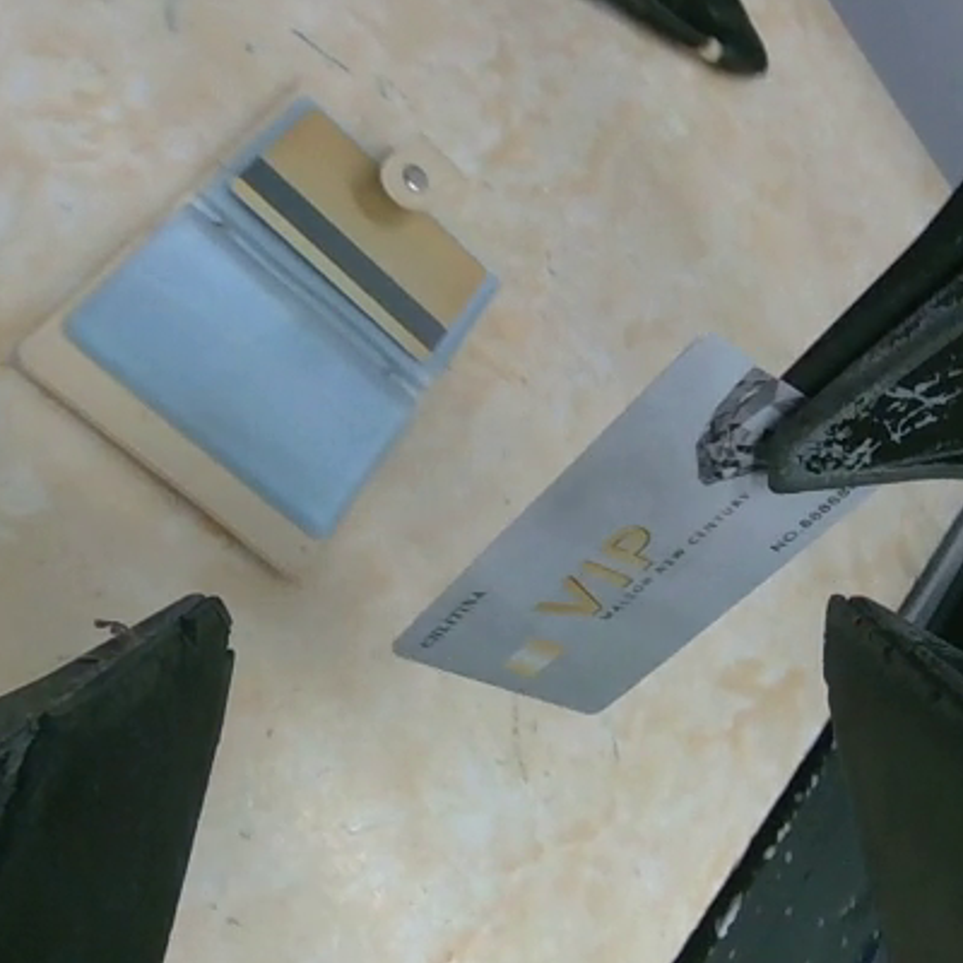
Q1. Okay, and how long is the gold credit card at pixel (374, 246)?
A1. Approximately 8.6 cm

